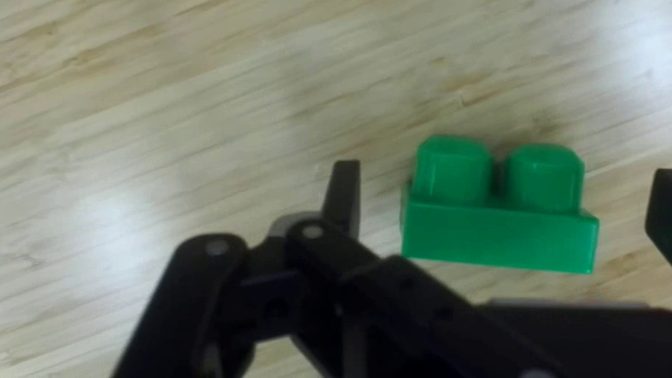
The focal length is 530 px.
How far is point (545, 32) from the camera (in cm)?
20.2
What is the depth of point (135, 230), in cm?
21.5
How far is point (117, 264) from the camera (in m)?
0.22
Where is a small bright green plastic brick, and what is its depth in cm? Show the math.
Location: (491, 215)
Endpoints: (403, 194), (583, 210)
Span in the image = sqrt((583 - 403)**2 + (210 - 194)**2) = 181 px
Real span ~ 6.6 cm
Distance from the camera = focal length * real span / span in the image = 530 * 6.6 / 181 = 19.3 cm
